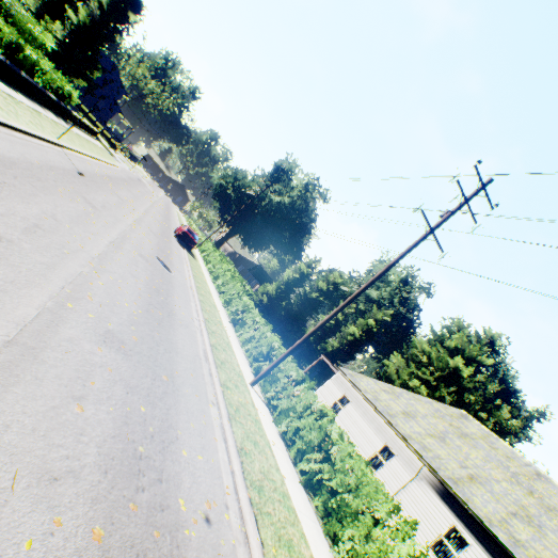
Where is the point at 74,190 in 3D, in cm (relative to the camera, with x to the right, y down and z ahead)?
(-715, -303, 1204)

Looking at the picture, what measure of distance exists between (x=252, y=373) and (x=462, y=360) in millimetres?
43826

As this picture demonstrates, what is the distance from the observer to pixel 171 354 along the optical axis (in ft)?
26.8

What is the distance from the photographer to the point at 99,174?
2009 centimetres

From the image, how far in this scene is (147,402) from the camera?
5545mm

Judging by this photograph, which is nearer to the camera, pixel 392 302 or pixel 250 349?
pixel 250 349

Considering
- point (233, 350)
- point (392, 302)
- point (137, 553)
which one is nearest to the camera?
point (137, 553)

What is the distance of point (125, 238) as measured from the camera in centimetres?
1331

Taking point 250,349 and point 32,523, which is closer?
point 32,523

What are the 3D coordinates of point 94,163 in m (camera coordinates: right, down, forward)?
(-11.43, -7.02, 21.51)

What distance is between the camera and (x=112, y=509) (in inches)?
132

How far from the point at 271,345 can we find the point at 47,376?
38.8 ft

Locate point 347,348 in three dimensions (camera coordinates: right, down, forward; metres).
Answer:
(10.92, 11.31, 54.13)

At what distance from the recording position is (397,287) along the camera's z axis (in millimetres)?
62008

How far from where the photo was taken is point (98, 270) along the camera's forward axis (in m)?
8.22

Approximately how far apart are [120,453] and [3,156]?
27.5ft

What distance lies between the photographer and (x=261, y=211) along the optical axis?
58761 millimetres

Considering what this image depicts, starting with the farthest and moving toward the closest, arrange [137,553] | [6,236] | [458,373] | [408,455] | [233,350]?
[458,373] → [408,455] → [233,350] → [6,236] → [137,553]

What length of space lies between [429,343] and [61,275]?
183 ft

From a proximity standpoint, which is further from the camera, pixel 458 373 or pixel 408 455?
pixel 458 373

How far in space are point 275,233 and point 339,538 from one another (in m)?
61.1

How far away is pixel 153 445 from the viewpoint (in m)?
4.78

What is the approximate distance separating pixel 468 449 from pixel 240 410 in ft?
51.2
